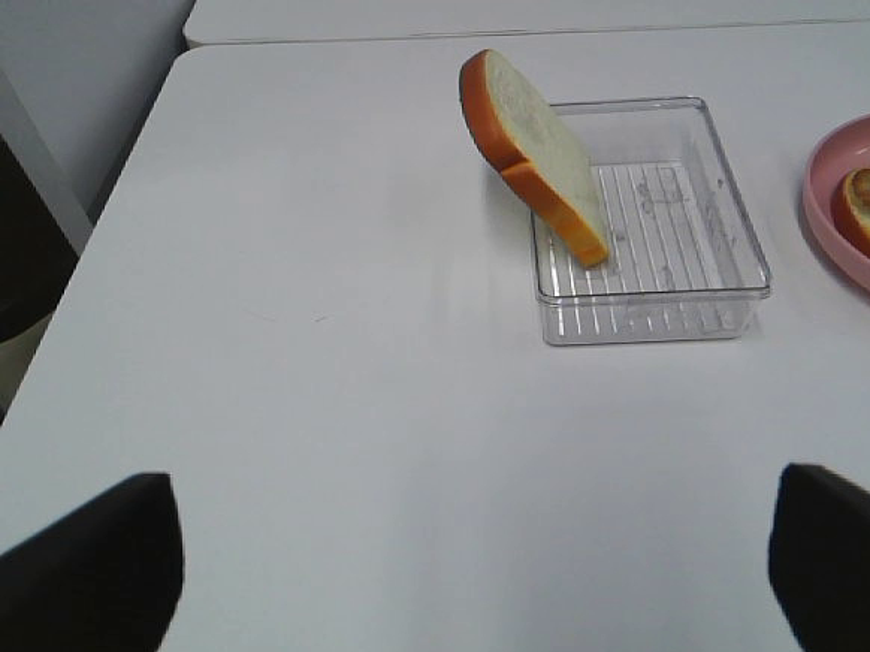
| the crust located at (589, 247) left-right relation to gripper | right |
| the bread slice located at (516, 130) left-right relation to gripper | right |
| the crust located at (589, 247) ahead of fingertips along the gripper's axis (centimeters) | 36.1 |
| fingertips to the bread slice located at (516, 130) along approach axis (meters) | 0.345 |
